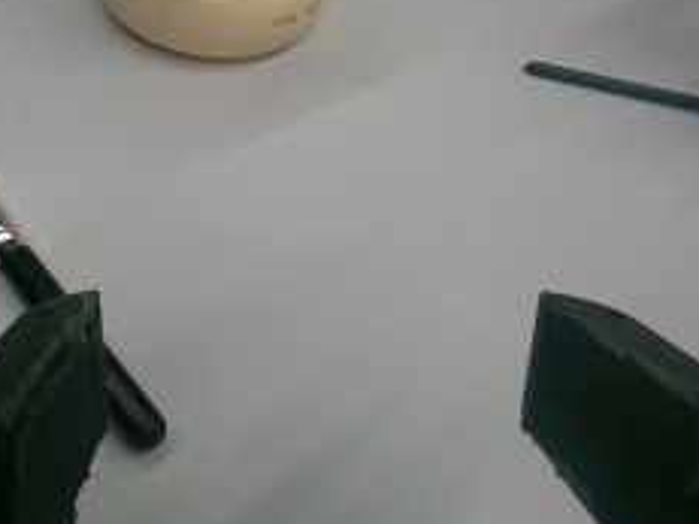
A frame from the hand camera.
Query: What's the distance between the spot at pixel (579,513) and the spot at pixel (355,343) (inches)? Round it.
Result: roughly 3 inches
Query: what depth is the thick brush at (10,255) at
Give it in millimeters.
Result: About 189 millimeters.
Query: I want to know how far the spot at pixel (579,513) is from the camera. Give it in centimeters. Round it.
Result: It's 19 centimeters away.
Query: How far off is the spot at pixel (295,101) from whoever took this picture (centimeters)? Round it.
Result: It's roughly 28 centimeters from the lens.
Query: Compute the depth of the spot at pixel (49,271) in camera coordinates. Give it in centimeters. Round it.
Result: It's 20 centimeters away.
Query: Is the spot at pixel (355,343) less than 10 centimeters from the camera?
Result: No.
